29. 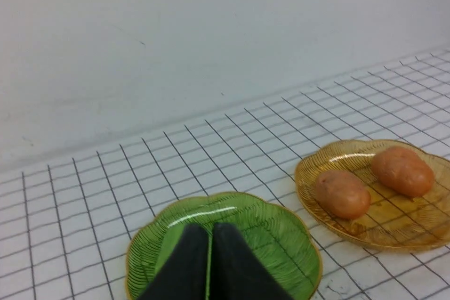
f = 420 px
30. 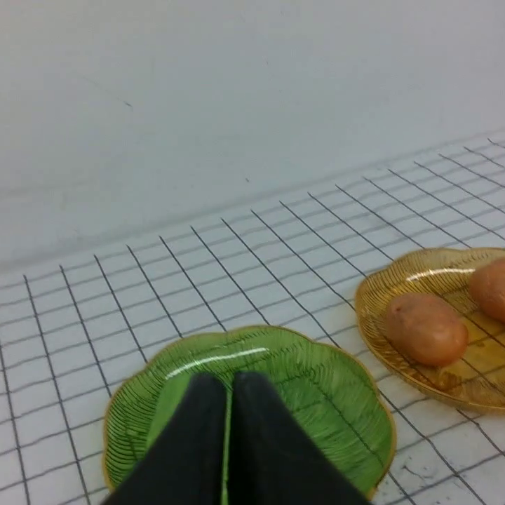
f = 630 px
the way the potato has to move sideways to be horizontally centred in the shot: left.
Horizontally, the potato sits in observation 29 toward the right.
